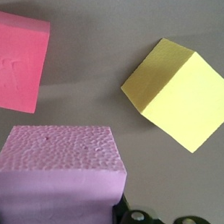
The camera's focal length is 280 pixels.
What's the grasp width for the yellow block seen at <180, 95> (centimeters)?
5.9 cm
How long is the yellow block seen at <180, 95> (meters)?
0.084 m
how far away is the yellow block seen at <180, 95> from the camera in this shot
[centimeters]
21.1 cm
